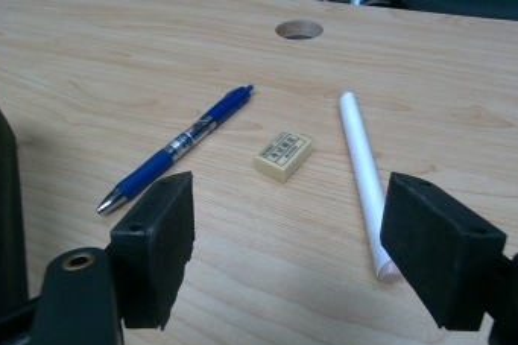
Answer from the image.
**Question:** More than 1 centimeter wide: is that true of the small eraser?
[A] No
[B] Yes
**Answer:** [B]

**Question:** I'm wondering how far the blue pen seen at (129, 186) is from the small eraser seen at (280, 158).
[A] 9.0 centimeters
[B] 18.5 centimeters
**Answer:** [A]

**Question:** Longest visible extent of the small eraser?
[A] 7.1 centimeters
[B] 3.4 centimeters
**Answer:** [B]

